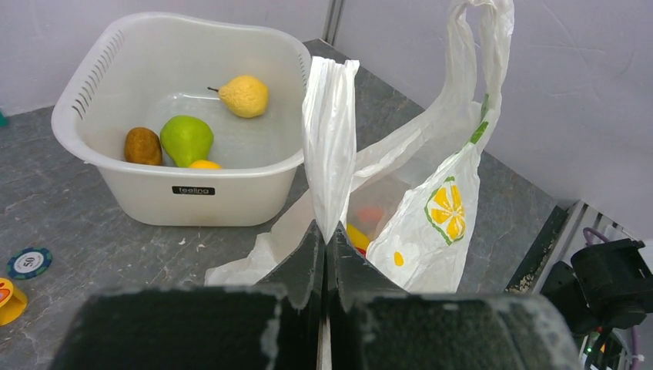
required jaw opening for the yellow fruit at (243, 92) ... 7.4 cm.
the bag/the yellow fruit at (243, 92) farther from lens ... The yellow fruit.
